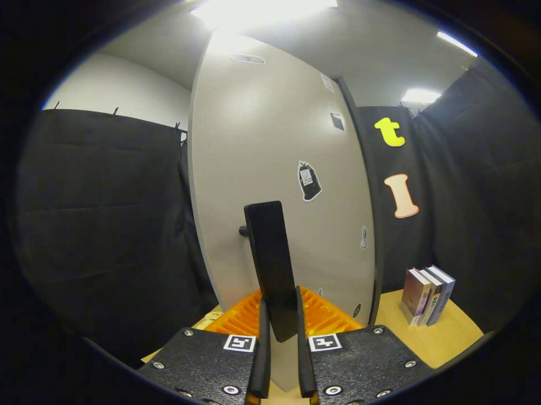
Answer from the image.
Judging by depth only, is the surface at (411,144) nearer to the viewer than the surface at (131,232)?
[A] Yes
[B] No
B

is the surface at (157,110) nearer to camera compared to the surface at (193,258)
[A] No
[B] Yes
A

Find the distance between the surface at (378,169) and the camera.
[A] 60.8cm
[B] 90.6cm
B

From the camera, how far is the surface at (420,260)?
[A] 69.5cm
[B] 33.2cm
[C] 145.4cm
A

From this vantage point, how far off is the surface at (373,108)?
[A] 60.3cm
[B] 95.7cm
B

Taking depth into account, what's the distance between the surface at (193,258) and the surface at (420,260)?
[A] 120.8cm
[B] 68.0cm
A

